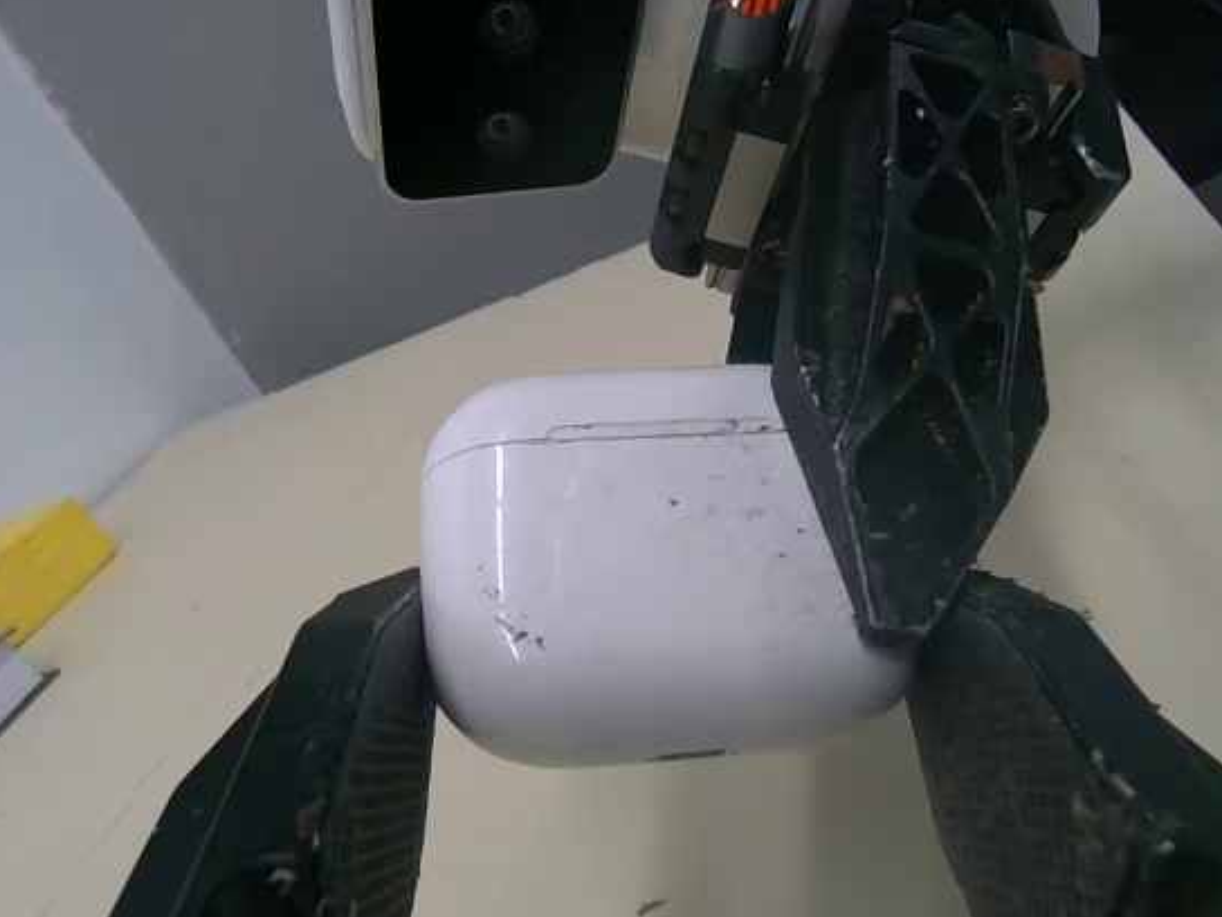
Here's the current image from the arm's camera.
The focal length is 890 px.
The true width of the white rounded earbud case is 4 cm.
